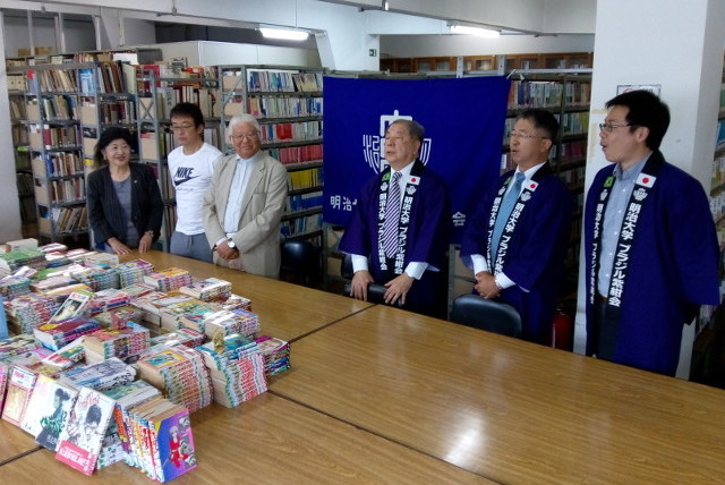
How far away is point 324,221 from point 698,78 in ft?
9.23

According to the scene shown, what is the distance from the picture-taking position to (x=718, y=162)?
155 inches

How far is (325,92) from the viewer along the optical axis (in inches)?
178

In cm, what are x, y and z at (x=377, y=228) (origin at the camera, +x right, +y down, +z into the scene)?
(9, -8, 337)

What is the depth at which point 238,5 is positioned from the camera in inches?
381

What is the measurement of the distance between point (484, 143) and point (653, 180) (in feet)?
4.79

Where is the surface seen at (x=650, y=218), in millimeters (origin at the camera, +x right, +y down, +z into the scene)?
(1197, -101, 2500)

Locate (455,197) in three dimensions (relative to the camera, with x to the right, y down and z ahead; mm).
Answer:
(621, -297, 4000)

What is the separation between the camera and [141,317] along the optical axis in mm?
2398

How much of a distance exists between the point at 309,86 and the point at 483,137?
372cm

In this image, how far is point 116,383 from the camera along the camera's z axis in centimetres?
172

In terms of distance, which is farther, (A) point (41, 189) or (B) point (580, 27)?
(B) point (580, 27)

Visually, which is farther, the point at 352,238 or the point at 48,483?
the point at 352,238

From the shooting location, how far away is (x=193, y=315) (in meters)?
2.26

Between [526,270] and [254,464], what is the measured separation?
5.78ft

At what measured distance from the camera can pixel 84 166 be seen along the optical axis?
7.46m

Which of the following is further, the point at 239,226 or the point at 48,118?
the point at 48,118

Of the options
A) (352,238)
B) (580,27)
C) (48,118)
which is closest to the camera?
(352,238)

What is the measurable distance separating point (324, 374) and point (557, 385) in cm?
80

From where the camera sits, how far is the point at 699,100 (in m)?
2.82

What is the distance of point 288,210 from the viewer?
6605 millimetres

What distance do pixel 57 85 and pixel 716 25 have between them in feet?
24.8

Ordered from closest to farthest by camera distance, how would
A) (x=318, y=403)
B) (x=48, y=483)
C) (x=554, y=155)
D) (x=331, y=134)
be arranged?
(x=48, y=483)
(x=318, y=403)
(x=331, y=134)
(x=554, y=155)
